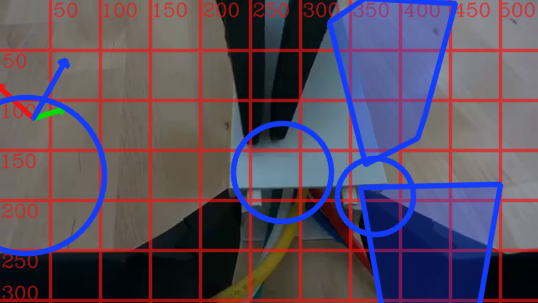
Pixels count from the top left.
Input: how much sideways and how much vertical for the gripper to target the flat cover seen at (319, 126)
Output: About 0.3 inches to the right and 1.1 inches up.
